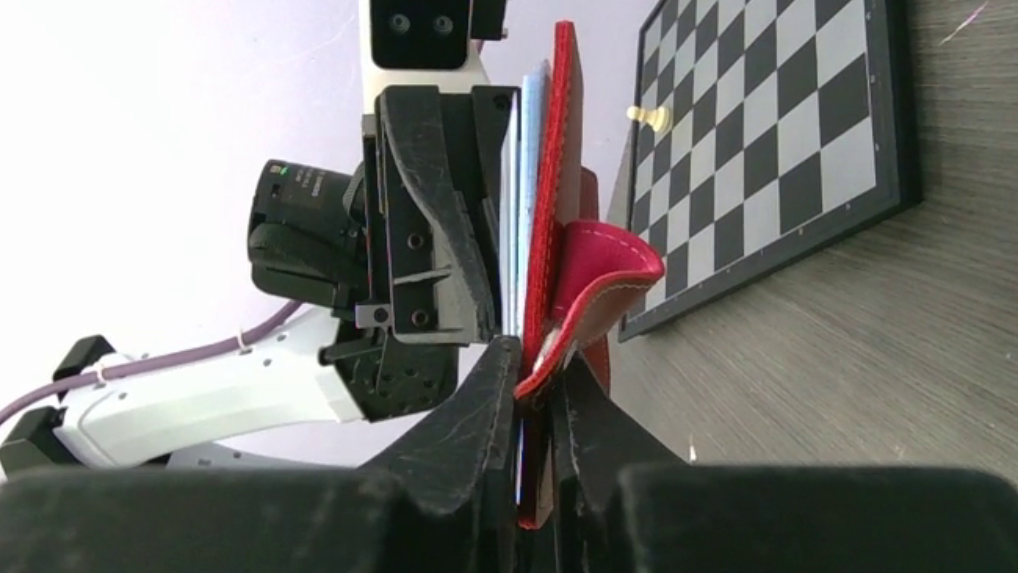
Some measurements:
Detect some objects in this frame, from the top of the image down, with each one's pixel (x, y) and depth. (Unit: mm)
- light blue plastic object: [536, 85], 128 mm
- yellow chess pawn: [658, 119], 548 mm

